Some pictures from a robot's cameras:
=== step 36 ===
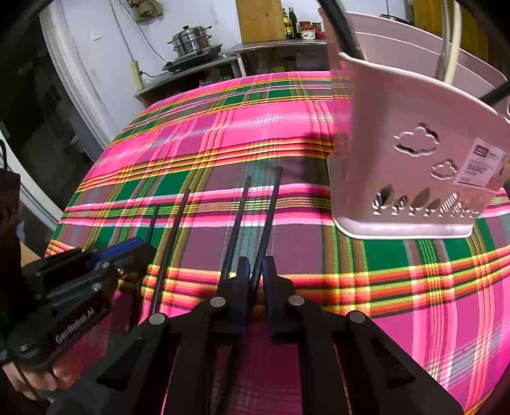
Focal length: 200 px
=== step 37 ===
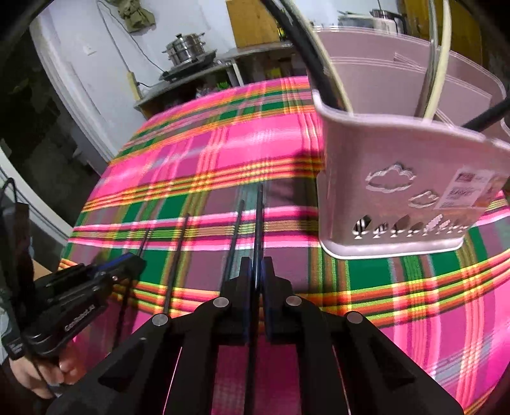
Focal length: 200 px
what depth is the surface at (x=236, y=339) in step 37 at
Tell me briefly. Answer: I'd say 6.7 cm.
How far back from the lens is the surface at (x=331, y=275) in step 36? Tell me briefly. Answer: The camera is 11.3 cm from the surface at (x=331, y=275) in step 36.
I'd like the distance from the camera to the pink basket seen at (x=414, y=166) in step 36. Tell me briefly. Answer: 7.1 cm from the camera.
